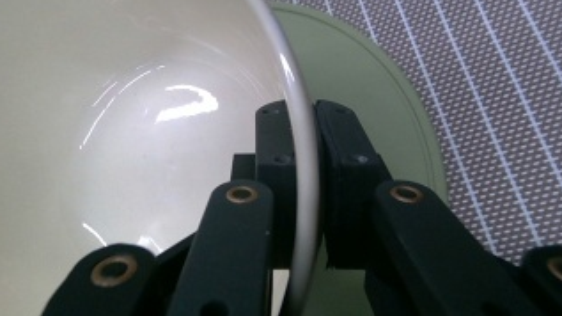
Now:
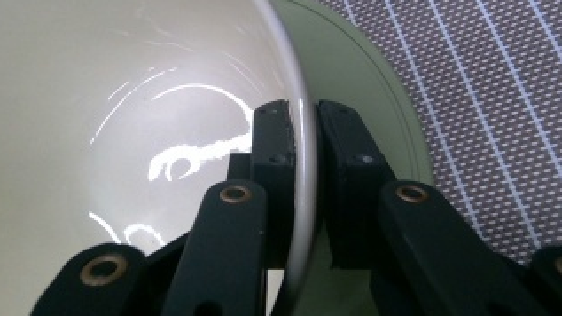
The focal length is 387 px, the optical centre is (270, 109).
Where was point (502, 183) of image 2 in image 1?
[509, 191]
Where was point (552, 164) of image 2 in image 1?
[552, 173]
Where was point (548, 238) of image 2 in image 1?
[550, 244]
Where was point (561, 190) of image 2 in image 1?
out of view
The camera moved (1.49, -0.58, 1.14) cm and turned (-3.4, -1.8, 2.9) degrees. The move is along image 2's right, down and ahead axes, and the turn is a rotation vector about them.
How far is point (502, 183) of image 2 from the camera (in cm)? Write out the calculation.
Same point in image 1: (509, 191)
Lens distortion: small
Corrected for the turn = (509, 191) rotated by (3.4, 1.8, -2.9) degrees = (527, 156)
Shift in y = 156 - 183 = -27 px
Pixels from centre = 156 - 109 = 47 px
Depth = (focal length * move down - pixels from centre * move ahead) / shift = (387 * (-0.58) - 47 * 1.14) / (-27) = (-224.46 - 53.58) / (-27) = -278.04 / (-27) = 10.3 cm
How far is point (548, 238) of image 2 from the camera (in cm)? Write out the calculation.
Same point in image 1: (550, 244)
Lens distortion: small
Corrected for the turn = (550, 244) rotated by (3.4, 1.8, -2.9) degrees = (570, 207)
Shift in y = 207 - 238 = -31 px
Pixels from centre = 207 - 109 = 98 px
Depth = (focal length * move down - pixels from centre * move ahead) / shift = (387 * (-0.58) - 98 * 1.14) / (-31) = (-224.46 - 111.72) / (-31) = -336.18 / (-31) = 10.8 cm
